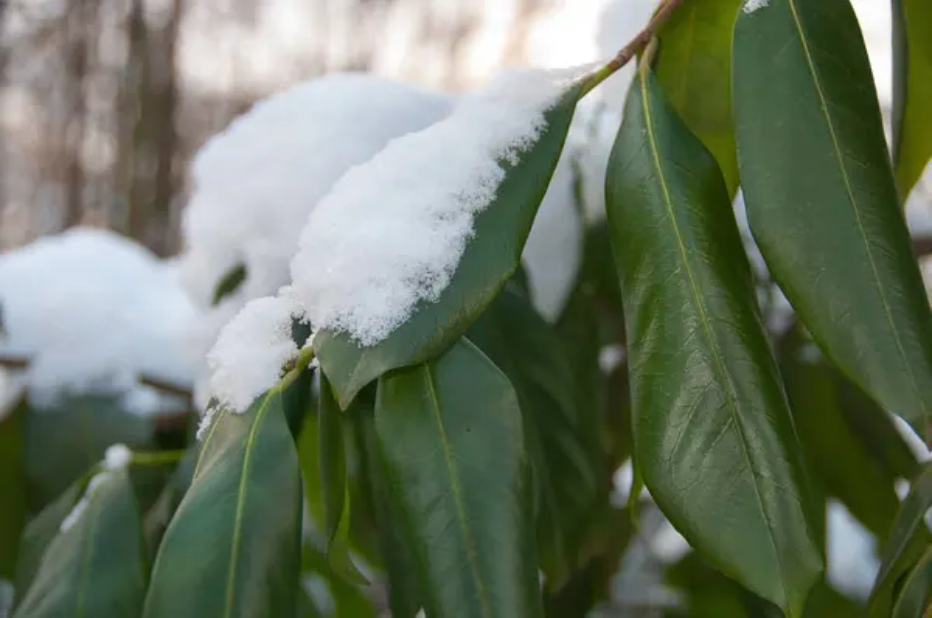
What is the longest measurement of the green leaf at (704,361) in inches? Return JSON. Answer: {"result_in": 4.9}
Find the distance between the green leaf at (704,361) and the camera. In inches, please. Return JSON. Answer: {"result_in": 11.7}
